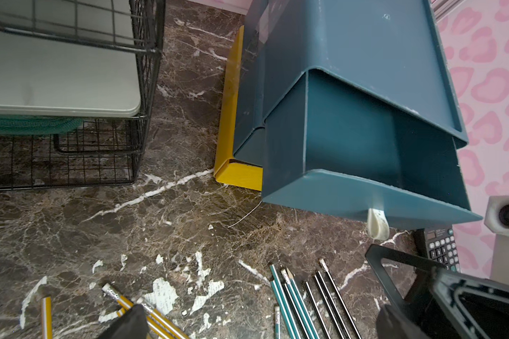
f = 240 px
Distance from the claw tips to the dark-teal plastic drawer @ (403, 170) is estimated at 24.5 cm.
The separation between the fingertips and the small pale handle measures 14.9 cm.
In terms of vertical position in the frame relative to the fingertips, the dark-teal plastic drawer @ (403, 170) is further up.
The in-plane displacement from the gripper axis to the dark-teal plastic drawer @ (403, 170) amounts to 16.0 cm to the right and 2.3 cm down.
